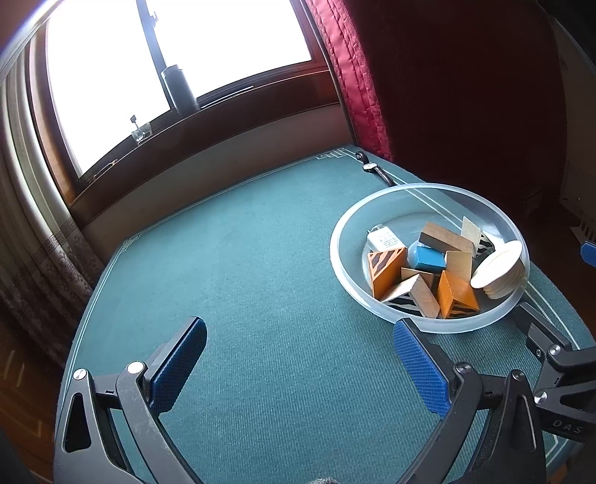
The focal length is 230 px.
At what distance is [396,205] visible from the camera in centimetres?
29.5

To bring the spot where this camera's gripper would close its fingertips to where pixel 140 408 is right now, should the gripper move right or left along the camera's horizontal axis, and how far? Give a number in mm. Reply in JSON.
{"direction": "left", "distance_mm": 45}

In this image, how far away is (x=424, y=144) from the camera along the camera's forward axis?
407 mm

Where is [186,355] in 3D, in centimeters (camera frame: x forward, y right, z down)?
(8.2, -4.8, 4.4)

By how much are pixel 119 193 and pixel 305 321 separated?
72.6cm

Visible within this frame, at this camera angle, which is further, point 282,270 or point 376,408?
point 282,270

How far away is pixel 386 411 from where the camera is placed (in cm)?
13.3

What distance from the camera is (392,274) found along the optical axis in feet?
0.665

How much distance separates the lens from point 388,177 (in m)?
0.364

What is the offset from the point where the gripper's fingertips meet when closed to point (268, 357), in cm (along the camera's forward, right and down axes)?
(6.9, -2.8, 6.5)

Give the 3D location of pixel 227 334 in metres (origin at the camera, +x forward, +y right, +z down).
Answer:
(0.231, -0.078, 0.091)

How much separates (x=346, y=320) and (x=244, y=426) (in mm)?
137

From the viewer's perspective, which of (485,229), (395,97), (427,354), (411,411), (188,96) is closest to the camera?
(427,354)

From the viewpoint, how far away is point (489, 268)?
0.160 m

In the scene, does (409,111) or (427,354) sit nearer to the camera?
(427,354)

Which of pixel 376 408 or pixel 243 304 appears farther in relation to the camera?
pixel 243 304

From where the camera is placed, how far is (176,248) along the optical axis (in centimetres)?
41.9

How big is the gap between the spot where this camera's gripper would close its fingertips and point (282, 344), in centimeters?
9.5

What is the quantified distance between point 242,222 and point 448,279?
0.347 m

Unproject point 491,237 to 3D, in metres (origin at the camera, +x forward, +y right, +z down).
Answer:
(0.209, 0.238, -0.017)

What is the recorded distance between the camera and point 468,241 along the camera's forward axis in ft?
0.645

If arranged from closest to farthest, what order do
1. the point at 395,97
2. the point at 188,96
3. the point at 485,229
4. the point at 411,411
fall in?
the point at 411,411 → the point at 485,229 → the point at 395,97 → the point at 188,96

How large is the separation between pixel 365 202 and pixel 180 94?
0.628m

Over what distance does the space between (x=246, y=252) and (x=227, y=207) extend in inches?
7.86

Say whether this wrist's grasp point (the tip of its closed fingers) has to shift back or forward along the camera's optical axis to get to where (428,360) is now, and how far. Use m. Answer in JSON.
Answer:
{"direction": "back", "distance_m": 0.060}

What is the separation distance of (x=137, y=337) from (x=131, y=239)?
45.2 cm

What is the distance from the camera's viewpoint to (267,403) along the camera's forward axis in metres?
0.164
